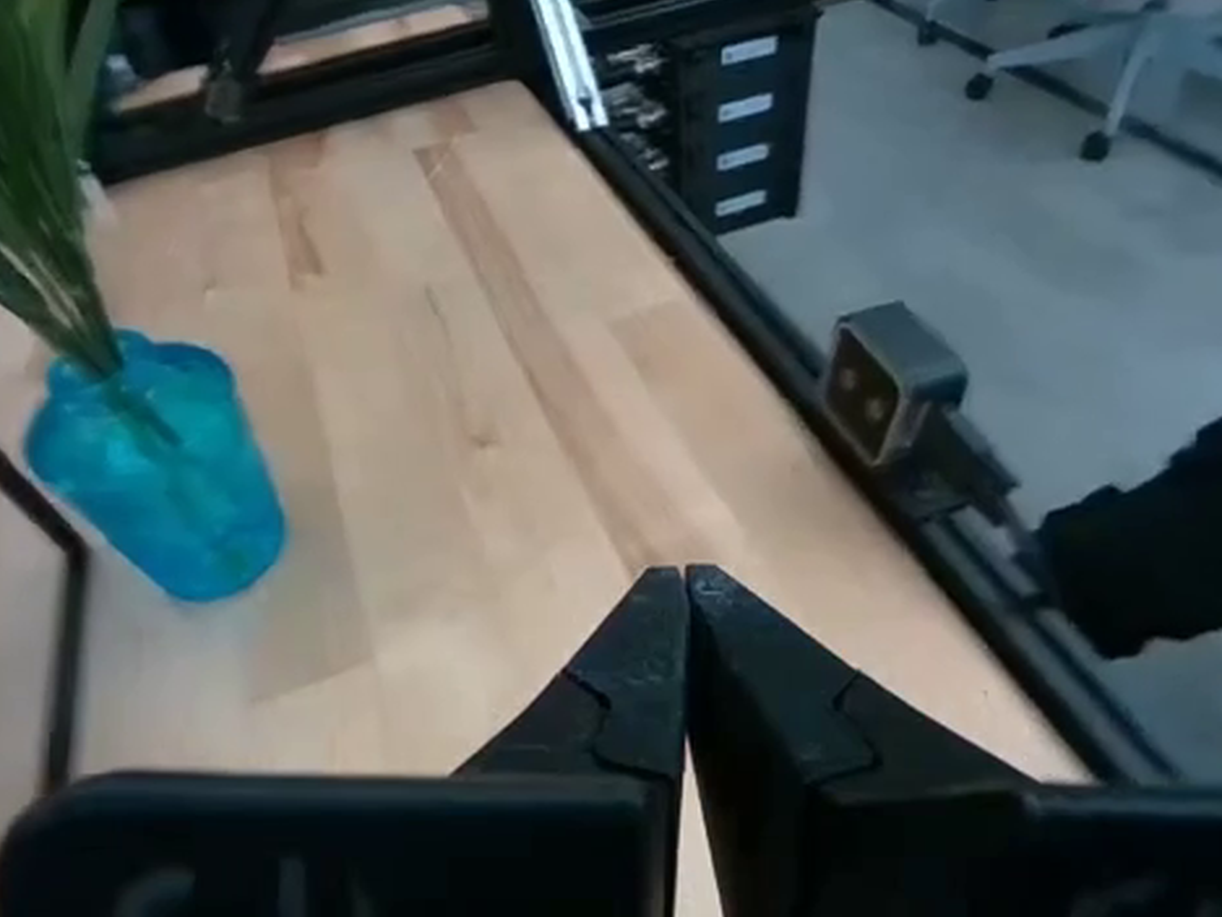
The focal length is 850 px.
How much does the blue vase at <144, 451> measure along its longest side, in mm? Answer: close to 97 millimetres
